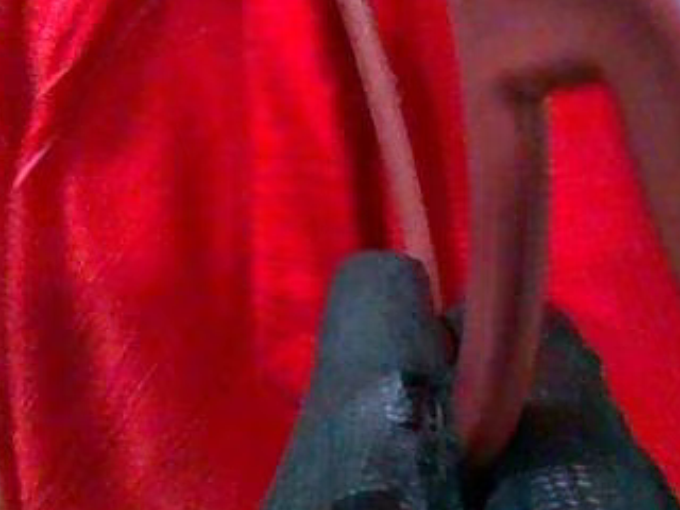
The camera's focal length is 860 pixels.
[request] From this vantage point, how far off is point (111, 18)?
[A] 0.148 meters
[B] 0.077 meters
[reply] [A] 0.148 meters
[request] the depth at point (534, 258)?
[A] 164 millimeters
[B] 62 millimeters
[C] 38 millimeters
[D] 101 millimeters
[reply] [B] 62 millimeters
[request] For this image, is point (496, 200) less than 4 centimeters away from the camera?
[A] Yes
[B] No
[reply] [B] No
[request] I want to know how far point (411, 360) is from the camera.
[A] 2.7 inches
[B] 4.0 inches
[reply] [A] 2.7 inches
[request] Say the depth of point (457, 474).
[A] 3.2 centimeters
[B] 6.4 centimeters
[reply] [B] 6.4 centimeters
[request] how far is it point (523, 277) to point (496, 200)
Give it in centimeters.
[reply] 0.6 centimeters.
